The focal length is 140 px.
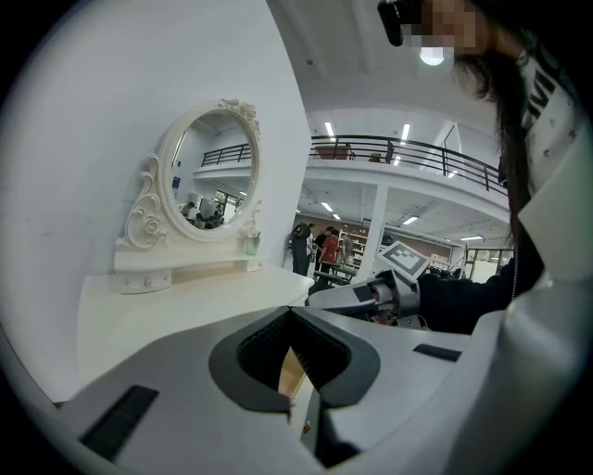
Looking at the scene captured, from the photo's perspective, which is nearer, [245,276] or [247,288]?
[247,288]

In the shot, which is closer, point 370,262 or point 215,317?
point 215,317

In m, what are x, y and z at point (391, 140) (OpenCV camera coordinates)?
(2.288, -2.296, 2.511)

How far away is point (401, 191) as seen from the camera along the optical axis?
237.9 centimetres

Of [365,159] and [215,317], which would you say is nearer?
[215,317]

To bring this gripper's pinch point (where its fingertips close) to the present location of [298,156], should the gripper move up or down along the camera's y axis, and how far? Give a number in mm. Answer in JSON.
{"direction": "up", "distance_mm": 787}

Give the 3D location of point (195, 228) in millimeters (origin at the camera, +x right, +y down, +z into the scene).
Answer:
(-405, -38, 503)

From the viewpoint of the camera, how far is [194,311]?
32.0 cm

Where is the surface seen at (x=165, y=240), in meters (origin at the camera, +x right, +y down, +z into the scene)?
(-0.470, 0.010, 0.405)

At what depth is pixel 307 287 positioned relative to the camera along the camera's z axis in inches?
28.74

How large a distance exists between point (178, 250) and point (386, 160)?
152.46 inches

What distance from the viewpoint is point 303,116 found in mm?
1038

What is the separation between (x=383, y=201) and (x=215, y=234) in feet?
9.418

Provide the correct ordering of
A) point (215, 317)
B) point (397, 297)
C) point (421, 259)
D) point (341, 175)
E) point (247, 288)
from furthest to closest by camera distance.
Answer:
point (341, 175), point (247, 288), point (215, 317), point (421, 259), point (397, 297)

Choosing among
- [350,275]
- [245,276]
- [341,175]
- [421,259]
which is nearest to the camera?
[421,259]

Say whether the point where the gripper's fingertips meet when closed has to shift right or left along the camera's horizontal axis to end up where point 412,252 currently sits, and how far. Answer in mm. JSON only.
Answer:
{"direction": "right", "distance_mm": 174}

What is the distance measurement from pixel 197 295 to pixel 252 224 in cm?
50.4

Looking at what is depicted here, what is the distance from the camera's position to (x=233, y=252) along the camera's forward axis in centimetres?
69.7

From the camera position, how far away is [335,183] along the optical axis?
125.87 inches

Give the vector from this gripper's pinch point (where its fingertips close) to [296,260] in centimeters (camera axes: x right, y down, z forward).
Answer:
(1.8, 16.4, 123.8)

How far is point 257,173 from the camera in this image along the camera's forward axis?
2.423 ft

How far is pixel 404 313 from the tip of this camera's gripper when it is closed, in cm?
12.4

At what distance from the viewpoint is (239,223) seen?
0.719 m

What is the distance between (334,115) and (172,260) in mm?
5259

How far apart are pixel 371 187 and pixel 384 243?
4.119 ft

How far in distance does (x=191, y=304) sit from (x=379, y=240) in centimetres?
291.1

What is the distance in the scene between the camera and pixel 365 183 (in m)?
2.639
